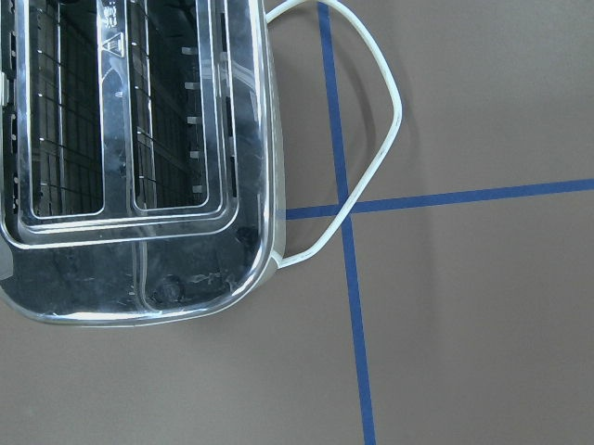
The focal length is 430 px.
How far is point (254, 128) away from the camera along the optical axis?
22.1 centimetres

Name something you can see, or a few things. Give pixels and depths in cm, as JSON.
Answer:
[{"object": "chrome toaster", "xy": [140, 158], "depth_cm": 23.2}]

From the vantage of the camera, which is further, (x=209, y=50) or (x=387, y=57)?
(x=387, y=57)

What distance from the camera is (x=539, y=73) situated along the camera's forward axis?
1.309 ft

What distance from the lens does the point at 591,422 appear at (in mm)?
376

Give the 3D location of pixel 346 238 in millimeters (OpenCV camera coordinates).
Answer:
(45, 13, 393)

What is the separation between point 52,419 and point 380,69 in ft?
1.44

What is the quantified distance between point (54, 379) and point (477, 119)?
1.492ft

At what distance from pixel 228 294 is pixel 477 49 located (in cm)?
34.0

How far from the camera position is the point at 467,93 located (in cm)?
40.0

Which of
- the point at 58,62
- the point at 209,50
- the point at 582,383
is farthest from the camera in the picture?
the point at 582,383

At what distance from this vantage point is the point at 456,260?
0.39 m

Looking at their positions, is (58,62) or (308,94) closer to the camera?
(58,62)

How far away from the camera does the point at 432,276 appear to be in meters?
0.39

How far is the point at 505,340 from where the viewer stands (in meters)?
0.38

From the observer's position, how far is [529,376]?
0.38 metres

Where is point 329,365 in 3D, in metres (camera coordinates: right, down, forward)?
(0.029, 0.127, 0.385)

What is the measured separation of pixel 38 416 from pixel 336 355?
10.84 inches
